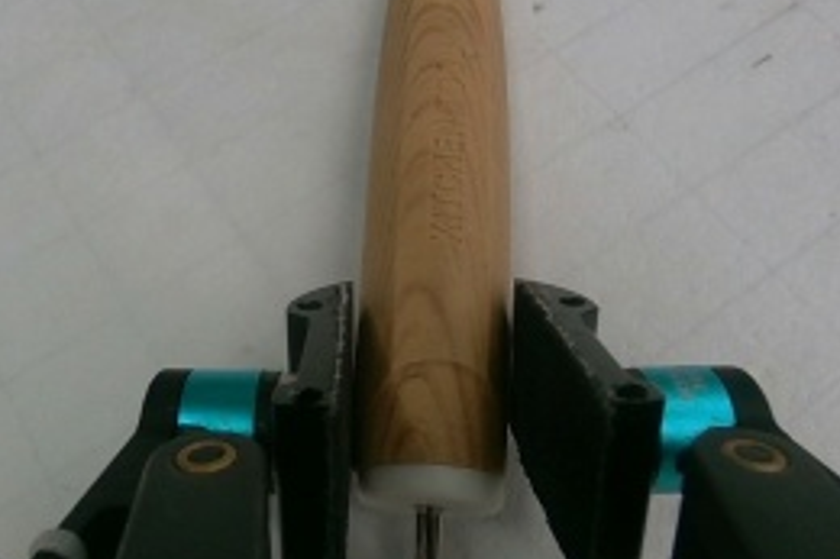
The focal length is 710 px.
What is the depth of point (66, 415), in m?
0.123
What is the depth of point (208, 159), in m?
0.140
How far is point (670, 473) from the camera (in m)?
0.071
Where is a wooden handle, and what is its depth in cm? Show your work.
Pixel: (434, 253)
Opposite edges: (369, 200), (508, 203)
Size in pixels = sqrt((508 - 369)**2 + (203 - 200)**2) = 139 px
Physical size ~ 2.0 cm
Depth = focal length * physical size / size in pixels = 710 * 2.0 / 139 = 10.2 cm
